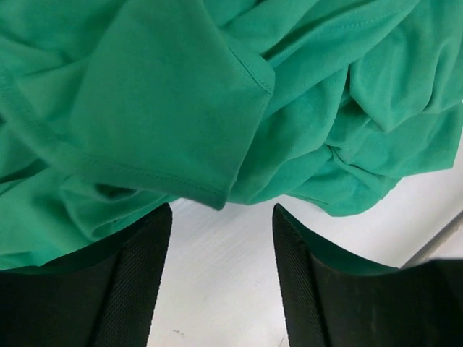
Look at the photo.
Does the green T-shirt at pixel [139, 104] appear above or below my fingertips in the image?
Above
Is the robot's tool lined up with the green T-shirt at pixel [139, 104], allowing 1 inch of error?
Nope
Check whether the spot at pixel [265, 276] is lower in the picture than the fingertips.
Yep
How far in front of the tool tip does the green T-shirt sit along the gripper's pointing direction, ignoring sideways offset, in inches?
0.3 inches
